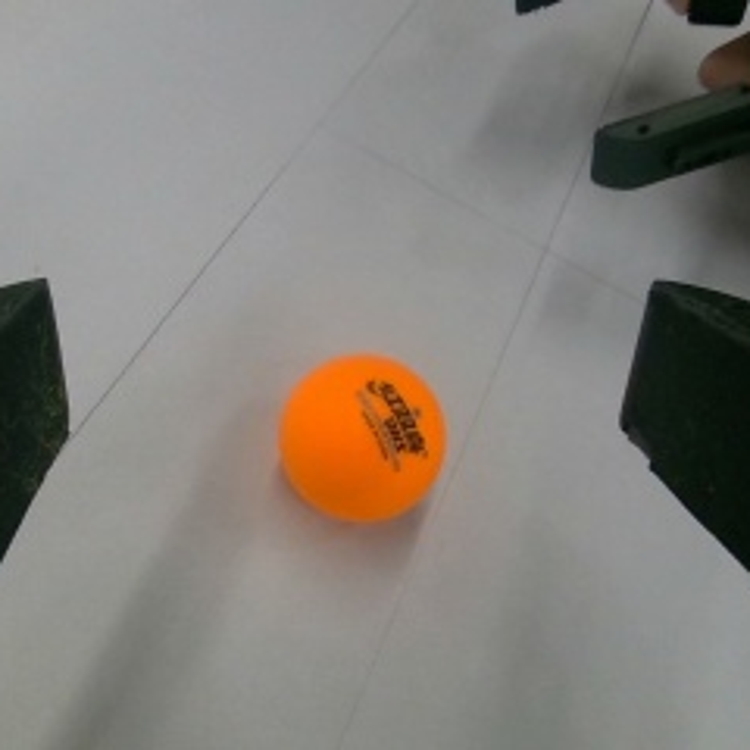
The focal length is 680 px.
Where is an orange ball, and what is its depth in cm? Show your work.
Pixel: (360, 423)
Edge pixels: (279, 437), (445, 437)
Size in pixels = 445 − 279 = 166 px
Actual size ≈ 3.8 cm
Depth = focal length × actual size ÷ size in pixels = 680 × 3.8 ÷ 166 = 15.6 cm
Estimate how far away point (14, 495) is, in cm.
8.3
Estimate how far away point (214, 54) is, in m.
0.252
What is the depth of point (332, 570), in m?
0.168
